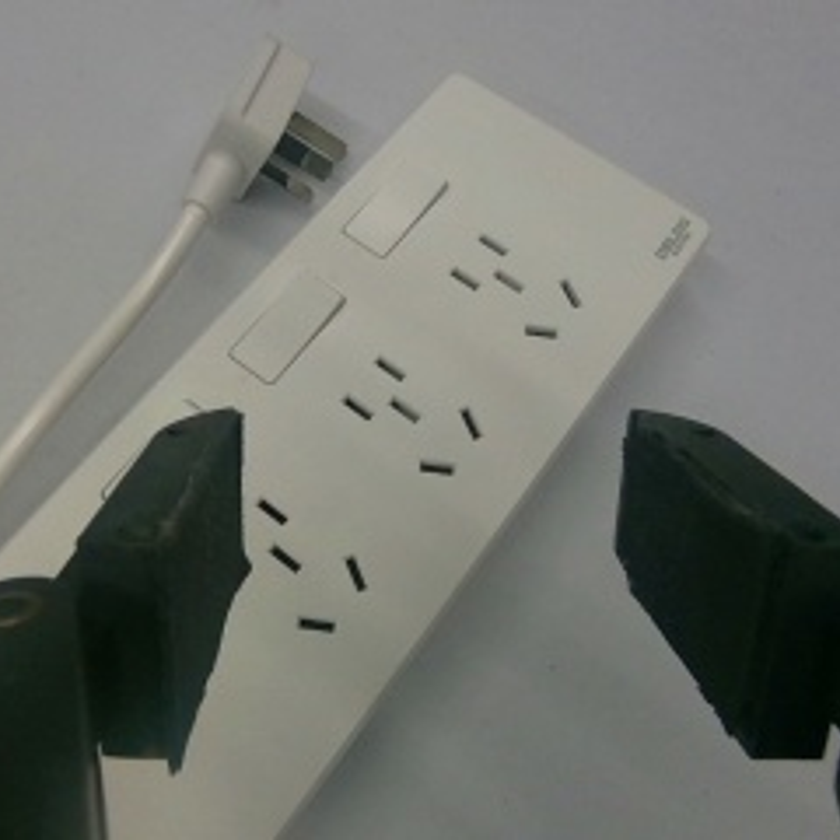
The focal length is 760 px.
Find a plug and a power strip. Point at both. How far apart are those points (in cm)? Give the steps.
Plug: at (267, 141), depth: about 19.8 cm
Power strip: at (411, 351), depth: about 18.4 cm
Offset across the image: about 6.7 cm
Depth offset = 19.8 - 18.4 = 1.4 cm
Total distance = sqrt(offset across the image^2 + depth offset^2) = sqrt(6.7^2 + 1.4^2) = 6.8 cm
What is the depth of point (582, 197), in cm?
20.0
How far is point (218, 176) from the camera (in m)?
0.201
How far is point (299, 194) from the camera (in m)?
0.224
